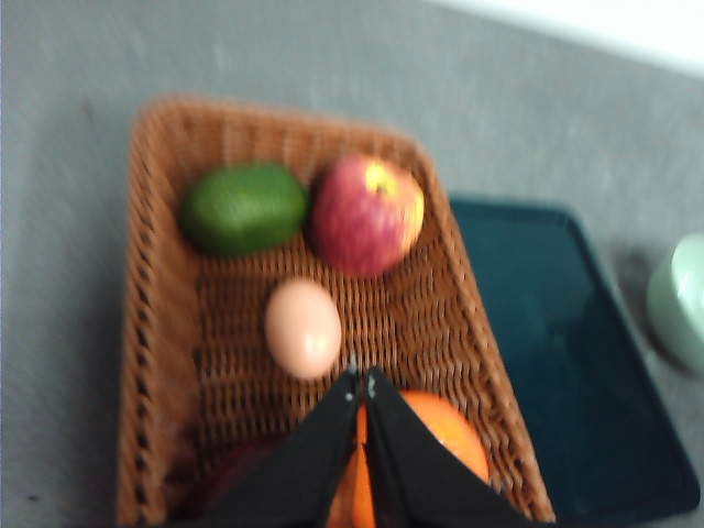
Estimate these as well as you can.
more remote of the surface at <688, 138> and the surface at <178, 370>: The surface at <688, 138>.
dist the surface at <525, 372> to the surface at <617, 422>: 8 cm.
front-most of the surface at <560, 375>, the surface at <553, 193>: The surface at <560, 375>.
